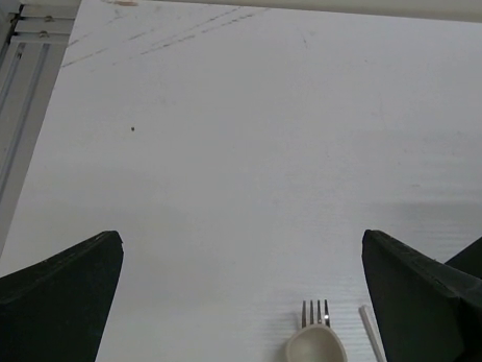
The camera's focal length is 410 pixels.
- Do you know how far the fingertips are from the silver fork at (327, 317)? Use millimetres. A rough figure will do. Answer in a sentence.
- Measured at the fingertips, my distance to the silver fork at (327, 317) is 230 millimetres.
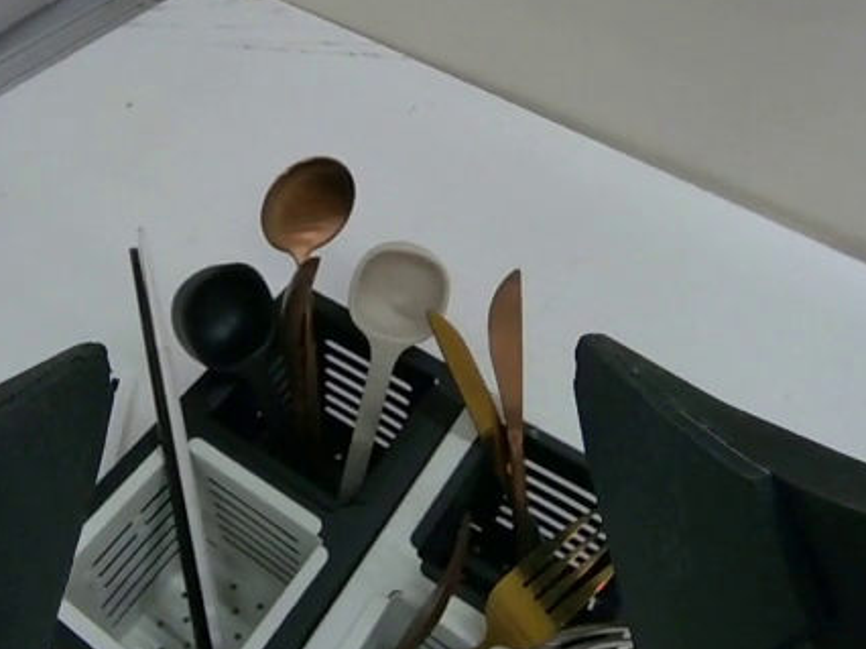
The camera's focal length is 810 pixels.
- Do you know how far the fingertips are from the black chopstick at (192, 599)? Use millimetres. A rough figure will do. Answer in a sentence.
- Measured at the fingertips, my distance to the black chopstick at (192, 599) is 238 millimetres.
